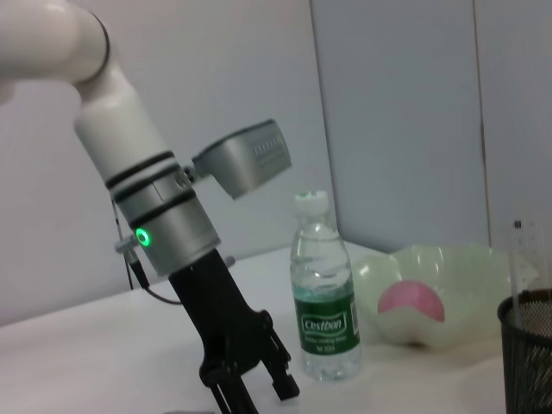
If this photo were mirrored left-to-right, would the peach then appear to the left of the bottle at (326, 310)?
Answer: Yes
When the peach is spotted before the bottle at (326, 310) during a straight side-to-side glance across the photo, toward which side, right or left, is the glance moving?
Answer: Left
